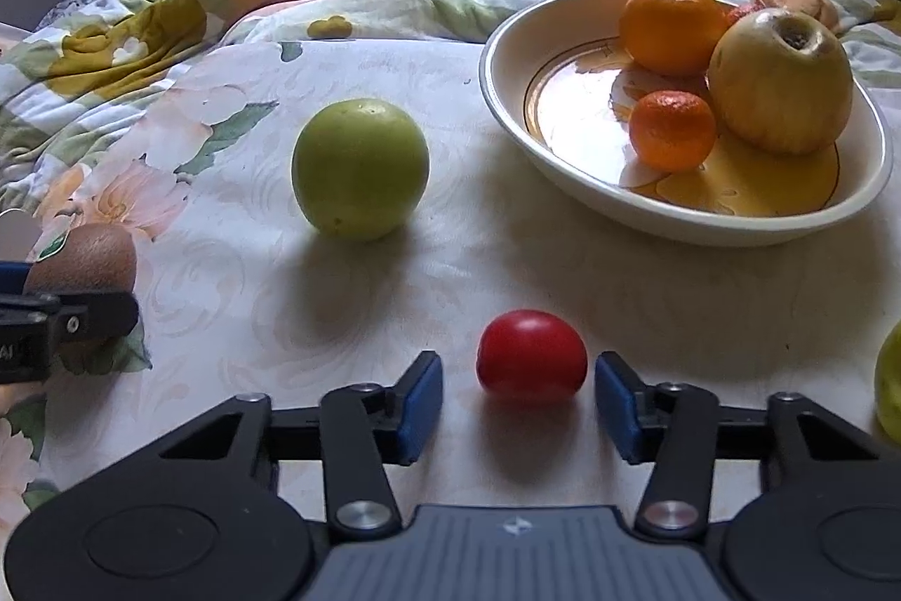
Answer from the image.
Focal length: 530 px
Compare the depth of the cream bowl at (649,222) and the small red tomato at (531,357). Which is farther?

cream bowl

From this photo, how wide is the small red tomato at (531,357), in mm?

32

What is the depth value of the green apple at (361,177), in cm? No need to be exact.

18

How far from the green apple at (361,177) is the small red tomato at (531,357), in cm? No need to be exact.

9

